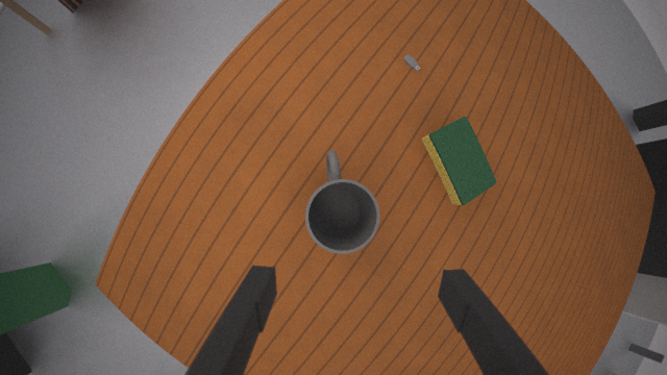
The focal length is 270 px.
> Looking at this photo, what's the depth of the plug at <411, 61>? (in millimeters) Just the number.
371
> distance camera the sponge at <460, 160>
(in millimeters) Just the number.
342
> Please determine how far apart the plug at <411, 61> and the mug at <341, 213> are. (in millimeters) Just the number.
252
